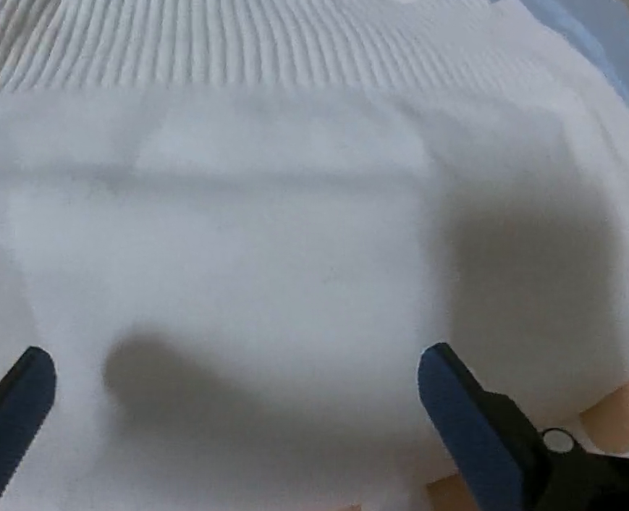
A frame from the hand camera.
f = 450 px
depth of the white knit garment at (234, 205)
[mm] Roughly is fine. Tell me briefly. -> 153 mm, roughly.
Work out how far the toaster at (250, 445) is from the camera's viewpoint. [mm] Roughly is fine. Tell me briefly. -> This image doesn't seem to have a toaster in it.
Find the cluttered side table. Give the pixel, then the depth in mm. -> I can't answer that: there isn't a cluttered side table in the photo.
